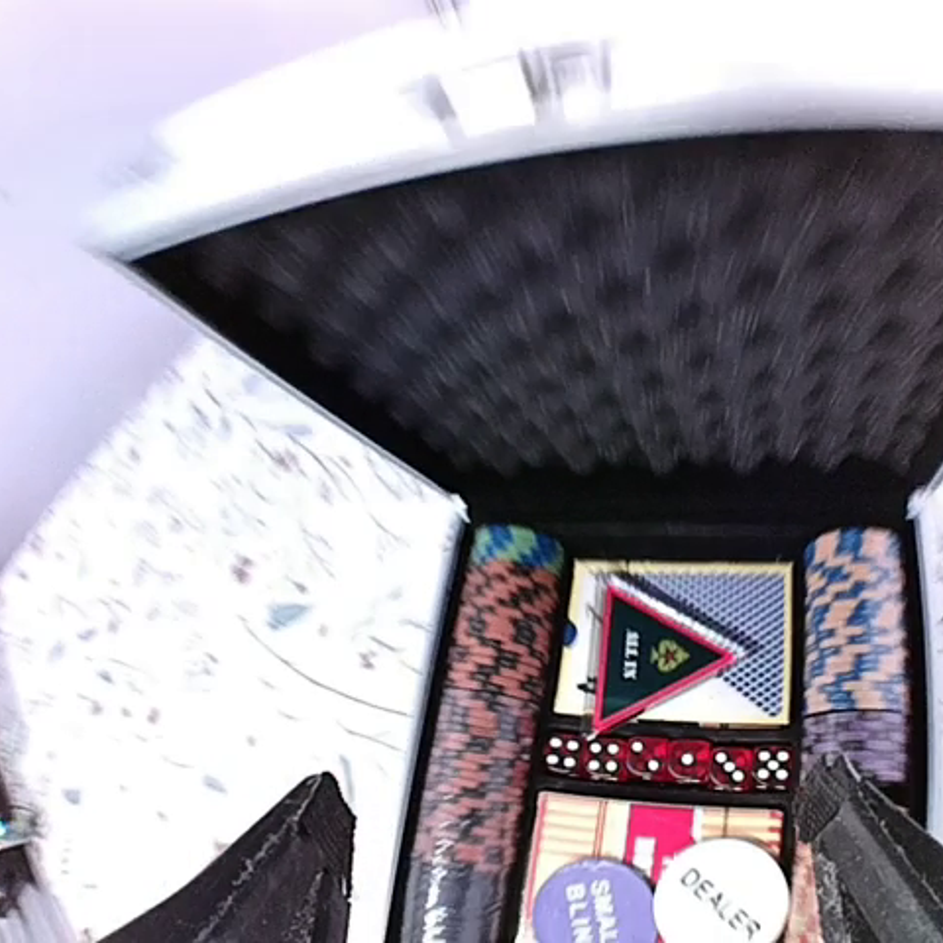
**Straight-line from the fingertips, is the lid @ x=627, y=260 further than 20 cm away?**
no

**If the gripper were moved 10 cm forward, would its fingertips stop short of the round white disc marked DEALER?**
no

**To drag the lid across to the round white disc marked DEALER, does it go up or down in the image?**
down

